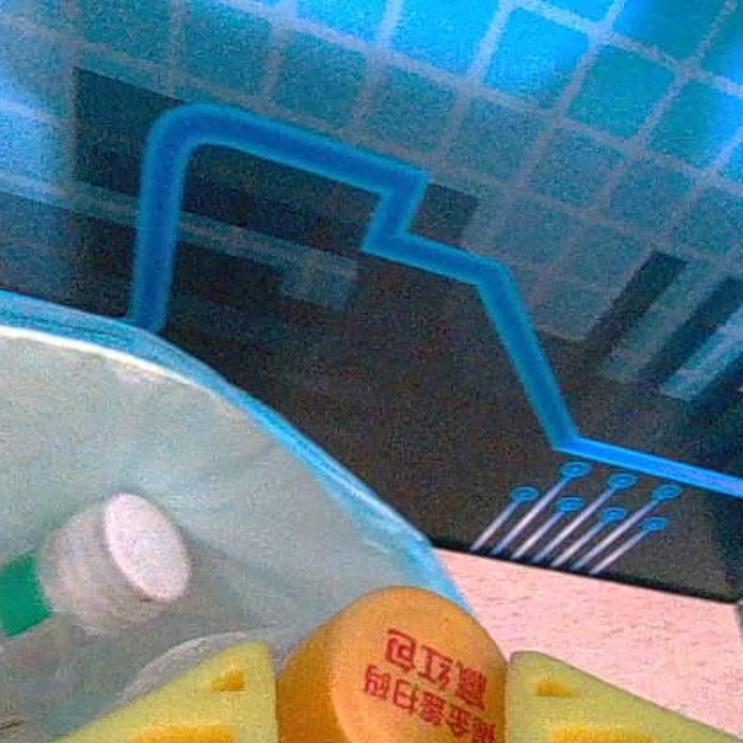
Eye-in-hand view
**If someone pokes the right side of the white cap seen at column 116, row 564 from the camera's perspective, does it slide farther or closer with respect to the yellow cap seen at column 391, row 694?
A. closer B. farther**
B

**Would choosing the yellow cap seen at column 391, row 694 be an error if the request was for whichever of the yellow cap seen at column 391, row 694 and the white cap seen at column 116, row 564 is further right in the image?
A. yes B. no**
B

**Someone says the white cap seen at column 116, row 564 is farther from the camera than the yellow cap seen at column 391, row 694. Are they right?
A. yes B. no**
A

